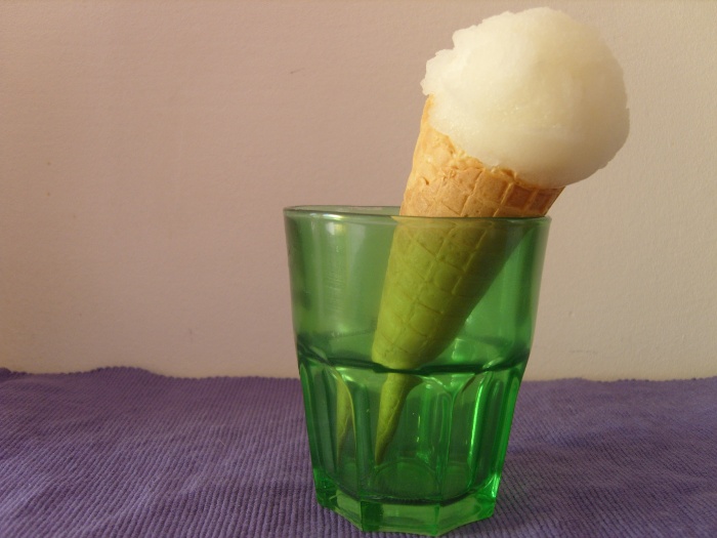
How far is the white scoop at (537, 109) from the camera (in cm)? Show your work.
Edge pixels: (422, 92), (626, 92)
Physical size: about 6.3 cm
Size in pixels = 626 - 422 = 204 px
Focal length: about 720 px
Depth = focal length * physical size / size in pixels = 720 * 6.3 / 204 = 22.2 cm
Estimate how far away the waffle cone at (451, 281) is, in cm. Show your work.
Edge pixels: (559, 189), (376, 462)
Physical size: about 10.9 cm
Size in pixels = sqrt((559 - 376)^2 + (462 - 189)^2) = 329 px
Depth = focal length * physical size / size in pixels = 720 * 10.9 / 329 = 23.9 cm
